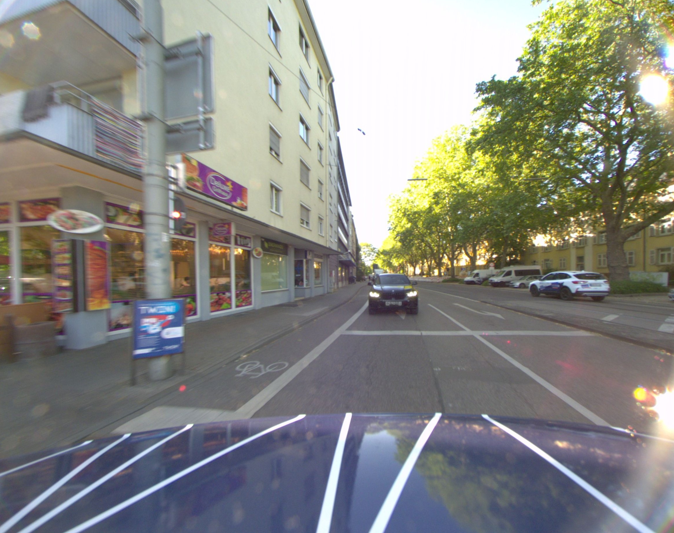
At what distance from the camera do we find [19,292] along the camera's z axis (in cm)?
595

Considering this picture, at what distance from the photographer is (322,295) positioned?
796 inches

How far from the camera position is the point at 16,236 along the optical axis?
5985 mm

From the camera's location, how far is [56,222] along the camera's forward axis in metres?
5.10

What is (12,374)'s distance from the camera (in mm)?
4559

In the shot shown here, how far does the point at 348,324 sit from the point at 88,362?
6535 mm

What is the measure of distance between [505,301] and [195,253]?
1695cm

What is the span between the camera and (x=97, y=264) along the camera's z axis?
18.3 ft

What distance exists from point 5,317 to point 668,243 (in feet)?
143

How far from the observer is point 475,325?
8.96 meters

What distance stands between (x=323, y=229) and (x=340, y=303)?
7.39 metres

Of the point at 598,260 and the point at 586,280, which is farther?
the point at 598,260

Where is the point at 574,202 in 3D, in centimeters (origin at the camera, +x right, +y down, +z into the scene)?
(2744, -735, 2983)

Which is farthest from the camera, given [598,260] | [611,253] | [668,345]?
[598,260]

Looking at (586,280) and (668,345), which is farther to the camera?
(586,280)

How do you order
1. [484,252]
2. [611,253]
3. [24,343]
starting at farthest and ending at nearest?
[484,252] → [611,253] → [24,343]

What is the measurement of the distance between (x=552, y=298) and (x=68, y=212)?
68.4 feet

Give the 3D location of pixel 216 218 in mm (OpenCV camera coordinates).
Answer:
(-3311, -1317, 7578)

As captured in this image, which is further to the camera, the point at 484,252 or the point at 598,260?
the point at 484,252

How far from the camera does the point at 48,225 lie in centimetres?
506

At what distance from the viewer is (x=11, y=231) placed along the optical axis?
5.92m

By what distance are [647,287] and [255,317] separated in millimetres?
24729

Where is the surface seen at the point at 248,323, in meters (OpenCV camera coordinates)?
(-2.92, 1.91, 8.88)
